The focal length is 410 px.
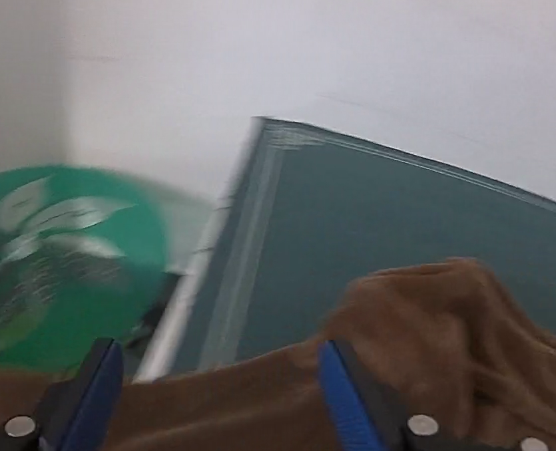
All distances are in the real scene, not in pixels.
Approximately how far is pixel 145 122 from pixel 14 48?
0.276m

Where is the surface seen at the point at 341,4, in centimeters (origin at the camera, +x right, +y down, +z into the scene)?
(9.5, -30.2, 49.7)

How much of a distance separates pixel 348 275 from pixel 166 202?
1.416 feet

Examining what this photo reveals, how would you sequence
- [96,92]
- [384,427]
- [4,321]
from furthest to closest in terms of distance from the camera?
[96,92] → [4,321] → [384,427]

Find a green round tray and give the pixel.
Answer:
(49, 252)

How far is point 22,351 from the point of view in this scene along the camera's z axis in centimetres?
39.8

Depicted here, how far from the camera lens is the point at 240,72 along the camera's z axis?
56.9 centimetres

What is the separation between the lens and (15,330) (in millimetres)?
421

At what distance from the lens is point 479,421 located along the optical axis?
0.259m

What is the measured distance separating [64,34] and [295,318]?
550 millimetres

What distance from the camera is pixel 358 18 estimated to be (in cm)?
50.8

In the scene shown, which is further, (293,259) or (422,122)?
(422,122)

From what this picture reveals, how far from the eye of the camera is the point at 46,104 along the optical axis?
60.3 cm

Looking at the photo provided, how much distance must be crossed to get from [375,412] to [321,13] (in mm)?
541

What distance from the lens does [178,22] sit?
1.717ft

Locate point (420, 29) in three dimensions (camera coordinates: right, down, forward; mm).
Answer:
(209, -276, 508)

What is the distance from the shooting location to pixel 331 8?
502mm

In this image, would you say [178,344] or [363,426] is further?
[178,344]

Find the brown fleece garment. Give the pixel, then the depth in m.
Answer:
(462, 425), 0.249 m
